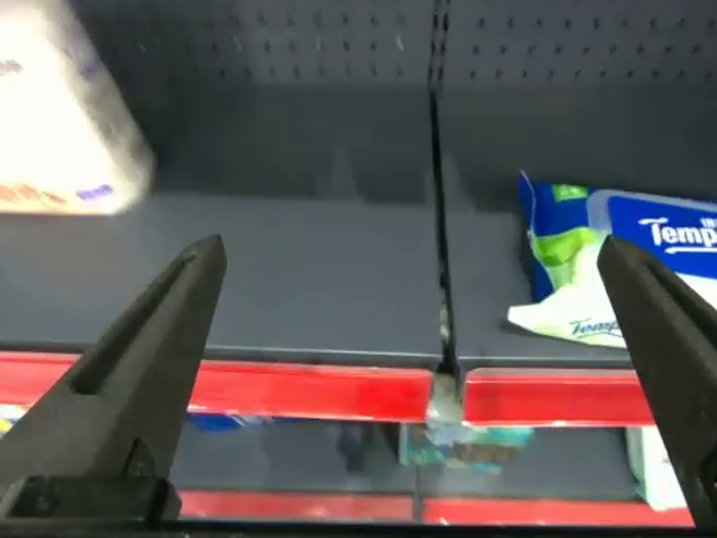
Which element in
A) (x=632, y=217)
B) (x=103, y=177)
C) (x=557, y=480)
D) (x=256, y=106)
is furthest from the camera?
(x=557, y=480)

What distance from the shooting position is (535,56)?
0.452 meters

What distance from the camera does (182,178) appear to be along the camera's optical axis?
401mm

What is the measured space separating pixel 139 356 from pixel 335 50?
16.78 inches

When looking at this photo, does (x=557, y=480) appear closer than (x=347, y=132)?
No

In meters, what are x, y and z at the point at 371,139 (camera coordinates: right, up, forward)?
(0.012, 0.111, 0.426)

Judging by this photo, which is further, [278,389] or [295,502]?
[295,502]

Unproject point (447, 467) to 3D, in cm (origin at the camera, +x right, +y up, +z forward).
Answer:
(12.0, -26.5, 65.7)

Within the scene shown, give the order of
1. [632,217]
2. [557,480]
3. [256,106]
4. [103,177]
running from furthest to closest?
[557,480] → [256,106] → [103,177] → [632,217]

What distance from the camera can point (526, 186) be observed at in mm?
337

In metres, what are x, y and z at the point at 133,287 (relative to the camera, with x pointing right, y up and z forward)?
(-0.152, -0.013, 0.340)

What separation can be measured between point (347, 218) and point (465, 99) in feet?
0.603

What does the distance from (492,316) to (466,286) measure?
2.7 centimetres

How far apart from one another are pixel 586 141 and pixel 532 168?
0.062 meters

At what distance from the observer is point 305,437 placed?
2.255 feet

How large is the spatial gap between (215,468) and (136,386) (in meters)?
0.654

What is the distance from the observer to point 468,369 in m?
0.306

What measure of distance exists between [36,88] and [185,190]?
0.122 metres

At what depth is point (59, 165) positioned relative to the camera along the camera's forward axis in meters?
0.339

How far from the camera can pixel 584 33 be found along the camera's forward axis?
0.436 m

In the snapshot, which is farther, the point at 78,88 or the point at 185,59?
the point at 185,59

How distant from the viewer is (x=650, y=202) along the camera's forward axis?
11.70 inches

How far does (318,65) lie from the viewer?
46.5 centimetres
